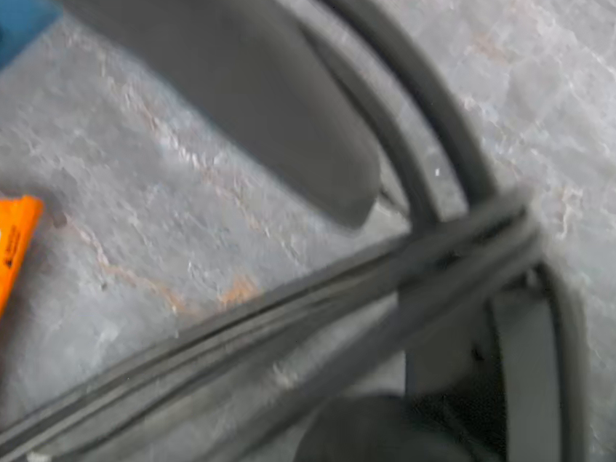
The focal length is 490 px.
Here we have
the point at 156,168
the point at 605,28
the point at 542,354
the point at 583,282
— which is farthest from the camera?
the point at 605,28

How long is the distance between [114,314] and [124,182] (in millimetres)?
45

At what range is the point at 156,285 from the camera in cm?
16.9

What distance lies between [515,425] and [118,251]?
0.439ft

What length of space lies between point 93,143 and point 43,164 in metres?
0.019

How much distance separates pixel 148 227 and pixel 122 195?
0.015 meters

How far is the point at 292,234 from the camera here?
0.185 m

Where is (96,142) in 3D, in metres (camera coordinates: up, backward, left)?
(0.030, -0.174, 0.078)

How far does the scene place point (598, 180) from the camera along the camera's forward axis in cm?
22.3

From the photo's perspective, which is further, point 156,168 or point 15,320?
point 156,168

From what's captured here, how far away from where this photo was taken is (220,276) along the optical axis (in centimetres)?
17.5

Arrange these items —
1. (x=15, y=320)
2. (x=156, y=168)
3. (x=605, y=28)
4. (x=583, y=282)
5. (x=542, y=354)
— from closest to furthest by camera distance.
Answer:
(x=542, y=354) → (x=15, y=320) → (x=156, y=168) → (x=583, y=282) → (x=605, y=28)

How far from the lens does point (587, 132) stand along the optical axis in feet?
0.744

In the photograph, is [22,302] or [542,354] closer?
[542,354]

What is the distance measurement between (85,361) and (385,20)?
136 mm

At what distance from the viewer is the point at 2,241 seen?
5.50 inches

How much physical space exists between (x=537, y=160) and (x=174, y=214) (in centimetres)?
15.4

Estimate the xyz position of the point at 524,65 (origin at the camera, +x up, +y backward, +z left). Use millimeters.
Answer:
(68, -226, -94)

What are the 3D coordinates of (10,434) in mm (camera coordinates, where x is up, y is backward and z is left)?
(-61, -147, 95)

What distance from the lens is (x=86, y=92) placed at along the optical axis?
17.7cm

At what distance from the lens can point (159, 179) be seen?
0.177 meters

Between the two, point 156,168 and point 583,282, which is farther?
point 583,282

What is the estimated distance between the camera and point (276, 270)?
7.11 inches
